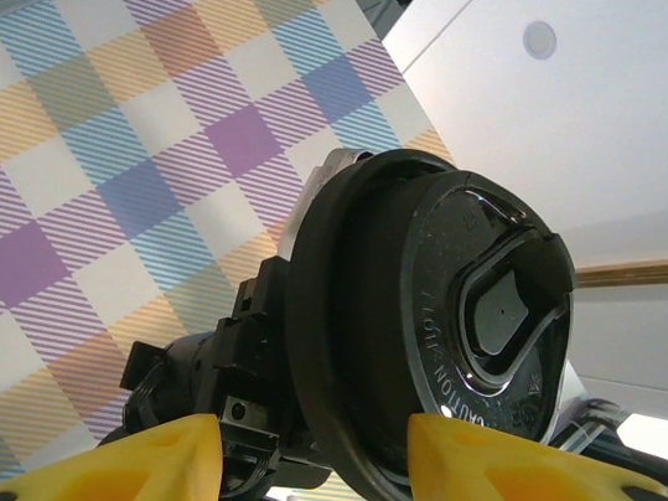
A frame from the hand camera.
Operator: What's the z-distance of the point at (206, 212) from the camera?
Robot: approximately 70.7 centimetres
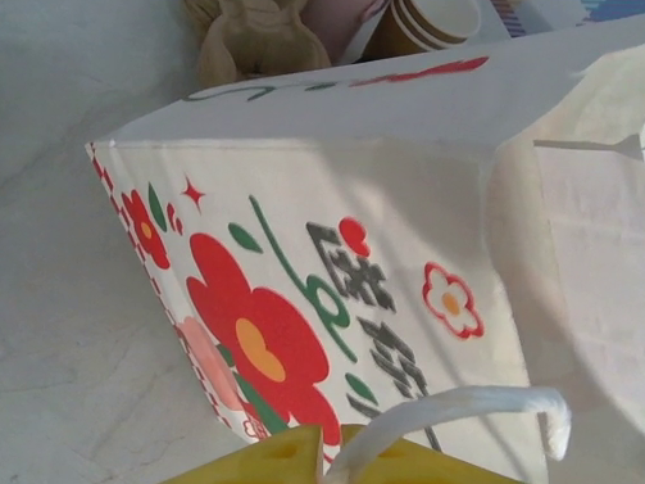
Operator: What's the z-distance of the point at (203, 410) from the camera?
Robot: approximately 36.1 centimetres
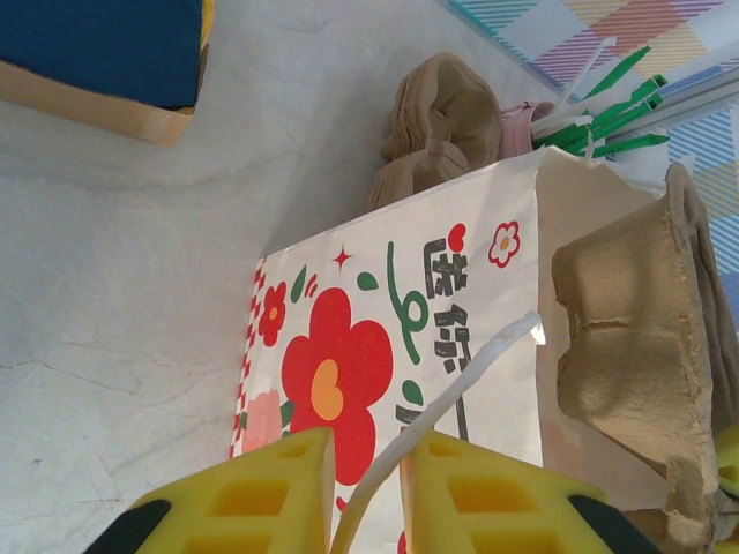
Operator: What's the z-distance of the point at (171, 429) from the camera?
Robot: approximately 31.8 centimetres
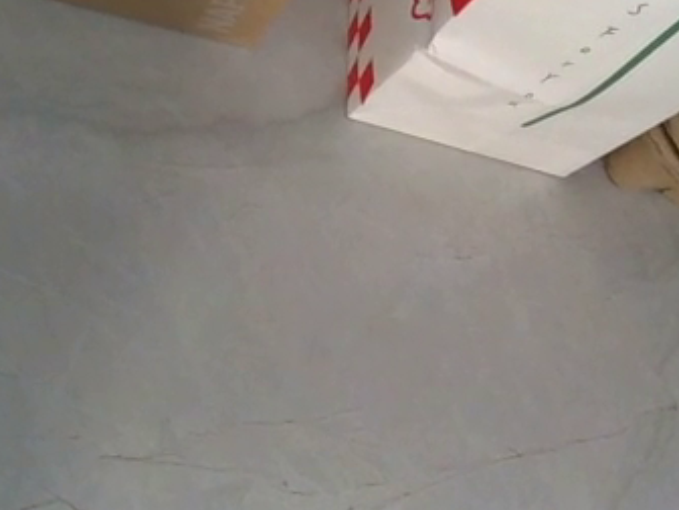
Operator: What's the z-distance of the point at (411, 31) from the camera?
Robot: approximately 27.9 centimetres
